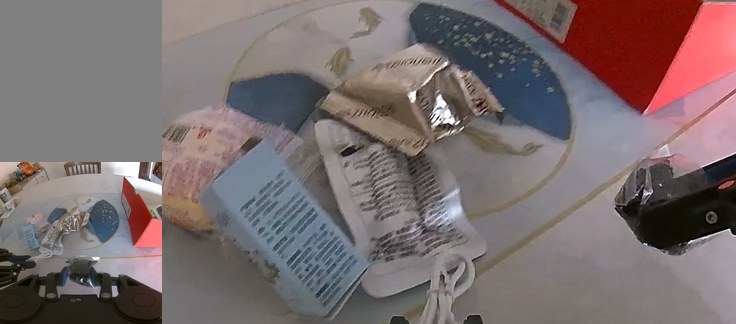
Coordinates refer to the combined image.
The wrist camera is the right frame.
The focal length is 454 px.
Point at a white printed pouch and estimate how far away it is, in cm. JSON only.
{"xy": [403, 202], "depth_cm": 21.8}
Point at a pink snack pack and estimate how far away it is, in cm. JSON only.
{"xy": [195, 160], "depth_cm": 18.5}
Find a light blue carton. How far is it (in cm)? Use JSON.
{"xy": [294, 232], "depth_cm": 17.0}
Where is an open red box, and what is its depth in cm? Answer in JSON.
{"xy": [622, 14], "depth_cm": 29.9}
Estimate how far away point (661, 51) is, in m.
0.29
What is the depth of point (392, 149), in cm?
23.1
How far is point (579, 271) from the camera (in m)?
0.23
